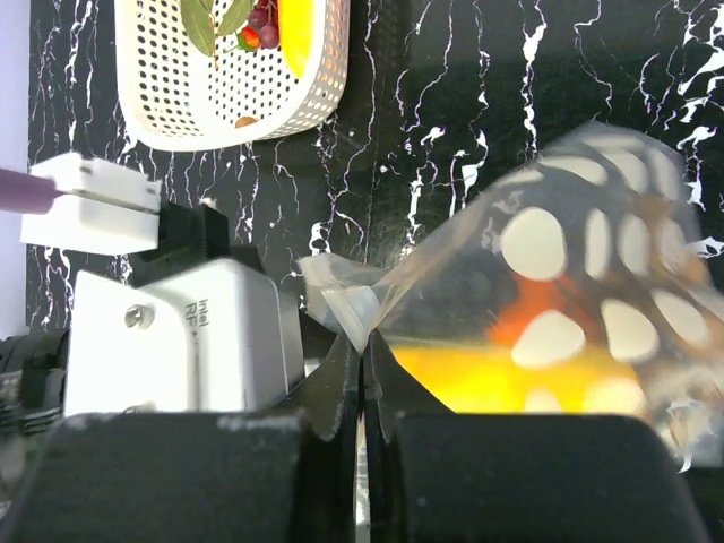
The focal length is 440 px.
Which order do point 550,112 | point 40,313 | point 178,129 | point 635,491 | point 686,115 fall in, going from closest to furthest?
point 635,491 < point 686,115 < point 550,112 < point 178,129 < point 40,313

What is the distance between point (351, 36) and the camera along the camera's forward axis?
414mm

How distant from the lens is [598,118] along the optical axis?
0.326 meters

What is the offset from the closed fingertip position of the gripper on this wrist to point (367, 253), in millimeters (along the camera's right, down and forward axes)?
(2, -40, 269)

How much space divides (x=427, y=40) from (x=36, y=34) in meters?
0.610

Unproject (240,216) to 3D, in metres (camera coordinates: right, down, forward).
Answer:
(-0.138, -0.065, 0.485)

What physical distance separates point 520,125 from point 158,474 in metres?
0.374

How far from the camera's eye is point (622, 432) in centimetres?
3.3

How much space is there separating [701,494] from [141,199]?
1.284 ft

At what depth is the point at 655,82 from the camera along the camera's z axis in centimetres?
30.9

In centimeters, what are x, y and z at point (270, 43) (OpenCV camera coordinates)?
(-9.2, -22.4, 42.3)

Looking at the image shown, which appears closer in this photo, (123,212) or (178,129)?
(123,212)

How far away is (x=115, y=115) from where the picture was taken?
0.570m

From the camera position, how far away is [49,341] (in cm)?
15.4

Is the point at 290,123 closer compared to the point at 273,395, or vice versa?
the point at 273,395

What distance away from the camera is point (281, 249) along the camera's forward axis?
46.2 cm

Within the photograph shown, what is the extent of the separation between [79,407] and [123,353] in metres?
0.016

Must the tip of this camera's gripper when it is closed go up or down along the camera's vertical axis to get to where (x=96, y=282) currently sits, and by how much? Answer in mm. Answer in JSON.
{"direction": "up", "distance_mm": 18}

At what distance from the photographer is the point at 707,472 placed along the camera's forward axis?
303mm

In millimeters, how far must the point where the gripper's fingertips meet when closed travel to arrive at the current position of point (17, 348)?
117

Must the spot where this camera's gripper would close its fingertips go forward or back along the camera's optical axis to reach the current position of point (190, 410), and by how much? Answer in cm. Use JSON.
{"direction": "back", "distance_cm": 6.8}

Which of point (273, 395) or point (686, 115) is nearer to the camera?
point (273, 395)

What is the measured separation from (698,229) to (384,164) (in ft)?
0.810

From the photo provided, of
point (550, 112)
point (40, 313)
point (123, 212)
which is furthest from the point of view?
point (40, 313)

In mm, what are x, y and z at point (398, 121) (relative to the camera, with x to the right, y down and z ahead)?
(29, -139, 397)

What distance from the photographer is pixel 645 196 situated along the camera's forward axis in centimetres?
31.7

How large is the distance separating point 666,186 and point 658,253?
4.8 centimetres
